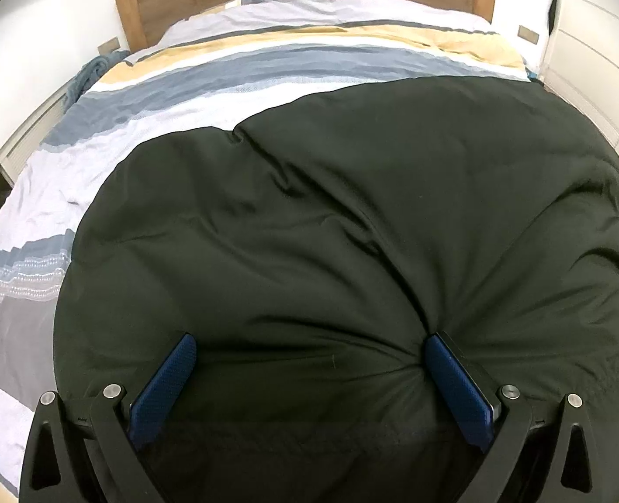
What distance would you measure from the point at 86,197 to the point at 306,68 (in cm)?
49.0

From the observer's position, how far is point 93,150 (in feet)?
1.30

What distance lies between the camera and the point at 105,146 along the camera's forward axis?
1.292ft

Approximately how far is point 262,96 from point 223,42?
0.58 m

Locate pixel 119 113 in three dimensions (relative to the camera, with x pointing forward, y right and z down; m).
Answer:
(0.476, -0.469, -0.345)

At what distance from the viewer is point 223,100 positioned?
0.41 m

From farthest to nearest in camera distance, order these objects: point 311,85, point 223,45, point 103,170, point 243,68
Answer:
point 223,45 → point 243,68 → point 311,85 → point 103,170

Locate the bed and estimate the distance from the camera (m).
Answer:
(129, 102), 0.506 m

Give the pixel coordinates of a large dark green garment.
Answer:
(327,229)

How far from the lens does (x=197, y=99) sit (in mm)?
435

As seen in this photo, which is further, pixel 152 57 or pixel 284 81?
pixel 152 57

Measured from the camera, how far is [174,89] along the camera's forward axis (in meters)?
0.49

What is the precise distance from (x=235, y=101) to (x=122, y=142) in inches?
8.95

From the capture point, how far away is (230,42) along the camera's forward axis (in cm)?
68.4

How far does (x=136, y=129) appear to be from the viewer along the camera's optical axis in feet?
1.33

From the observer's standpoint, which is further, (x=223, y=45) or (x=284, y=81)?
(x=223, y=45)

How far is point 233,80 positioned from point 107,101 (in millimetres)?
475

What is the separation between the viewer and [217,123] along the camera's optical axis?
36.9 cm

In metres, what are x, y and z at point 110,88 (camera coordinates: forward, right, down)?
(0.620, -0.699, -0.580)
